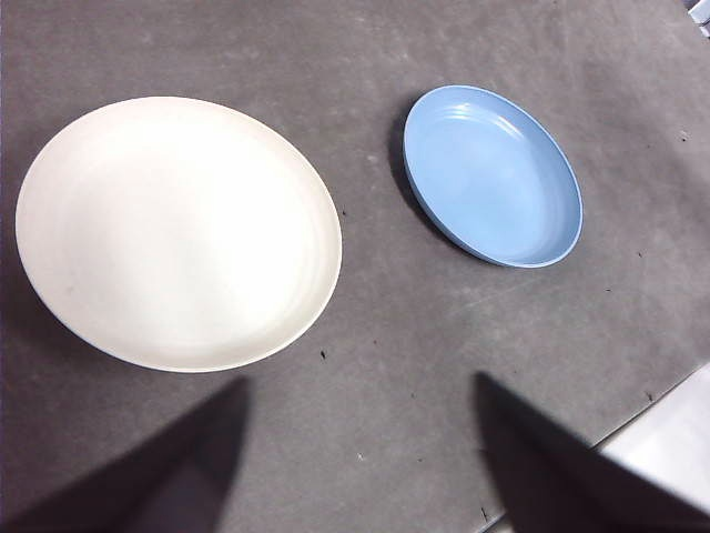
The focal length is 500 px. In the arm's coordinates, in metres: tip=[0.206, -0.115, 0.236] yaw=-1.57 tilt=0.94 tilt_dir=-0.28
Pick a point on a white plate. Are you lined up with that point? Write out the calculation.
White plate: at (179, 232)
Spot straight below the gripper: (235, 494)
Offset right in the image ~ -0.061 m
Offset up in the image ~ 0.162 m
Image right, in the arm's axes = (cos(yaw), sin(yaw)) = (cos(-1.57), sin(-1.57)) = (0.001, -1.000)
Image up, in the arm's axes = (-sin(yaw), cos(yaw)) = (1.000, 0.001)
Move = offset right * image right + offset up * image up = -0.061 * (0.001, -1.000) + 0.162 * (1.000, 0.001) = (0.162, 0.061) m
Target = tip + move = (0.206, -0.115) + (0.162, 0.061) = (0.368, -0.054) m
Length of the move = sqrt(0.162**2 + 0.061**2) = 0.173 m
Lined up (within 0.02 m)? 0.173 >= 0.02, so no
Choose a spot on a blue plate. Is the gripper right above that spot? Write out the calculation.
Blue plate: at (492, 178)
Spot straight below the gripper: (235, 494)
Offset right in the image ~ 0.212 m
Offset up in the image ~ 0.295 m
Image right, in the arm's axes = (cos(yaw), sin(yaw)) = (cos(-1.57), sin(-1.57)) = (0.001, -1.000)
Image up, in the arm's axes = (-sin(yaw), cos(yaw)) = (1.000, 0.001)
Move = offset right * image right + offset up * image up = 0.212 * (0.001, -1.000) + 0.295 * (1.000, 0.001) = (0.295, -0.212) m
Target = tip + move = (0.206, -0.115) + (0.295, -0.212) = (0.501, -0.327) m
Length of the move = sqrt(0.295**2 + (-0.212)**2) = 0.363 m
Lined up (within 0.02 m)? 0.363 >= 0.02, so no
